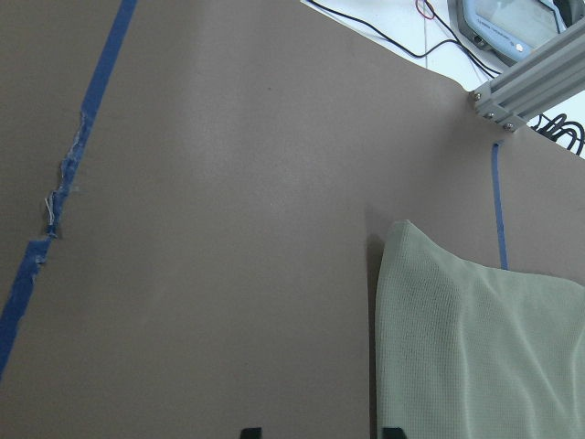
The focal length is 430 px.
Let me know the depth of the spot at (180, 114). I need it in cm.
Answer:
30.8 cm
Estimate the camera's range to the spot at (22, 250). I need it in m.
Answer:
0.234 m
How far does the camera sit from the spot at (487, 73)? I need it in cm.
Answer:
73.4 cm
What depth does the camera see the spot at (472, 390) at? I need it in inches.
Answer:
13.9 in
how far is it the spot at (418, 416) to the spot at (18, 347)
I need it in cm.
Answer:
26.6 cm
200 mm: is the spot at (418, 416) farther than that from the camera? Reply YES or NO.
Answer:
YES
